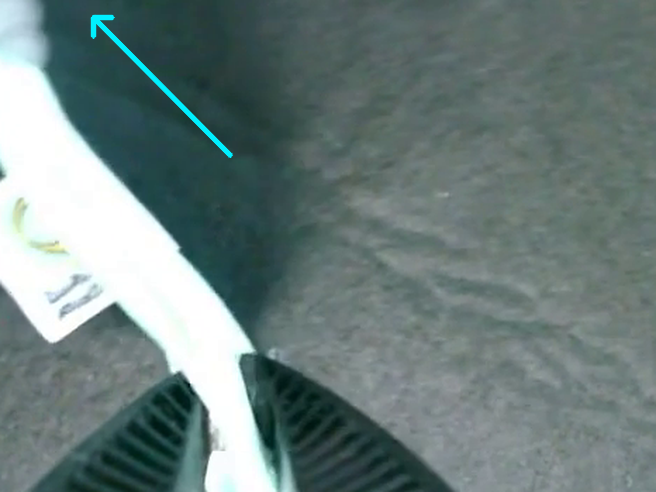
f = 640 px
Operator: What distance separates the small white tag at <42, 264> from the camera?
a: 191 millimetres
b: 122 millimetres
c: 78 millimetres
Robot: b
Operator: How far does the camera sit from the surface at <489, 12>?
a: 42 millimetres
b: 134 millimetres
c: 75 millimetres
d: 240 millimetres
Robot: b
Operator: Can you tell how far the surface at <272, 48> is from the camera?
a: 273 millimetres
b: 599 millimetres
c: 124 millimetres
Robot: c
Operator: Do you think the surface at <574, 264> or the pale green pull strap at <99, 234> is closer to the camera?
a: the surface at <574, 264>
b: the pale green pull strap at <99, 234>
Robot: b
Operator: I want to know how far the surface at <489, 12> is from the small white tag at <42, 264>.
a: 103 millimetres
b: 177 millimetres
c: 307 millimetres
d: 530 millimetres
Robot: a
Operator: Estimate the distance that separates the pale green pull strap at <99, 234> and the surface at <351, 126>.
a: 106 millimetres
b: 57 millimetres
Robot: b
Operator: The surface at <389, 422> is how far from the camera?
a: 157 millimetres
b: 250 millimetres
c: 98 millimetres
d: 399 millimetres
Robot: a
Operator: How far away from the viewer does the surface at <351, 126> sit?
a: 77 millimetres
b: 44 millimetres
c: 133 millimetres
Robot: c
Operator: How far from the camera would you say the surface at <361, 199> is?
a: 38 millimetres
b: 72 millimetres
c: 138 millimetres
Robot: c
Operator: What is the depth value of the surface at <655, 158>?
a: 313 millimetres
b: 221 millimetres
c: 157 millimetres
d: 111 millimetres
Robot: c
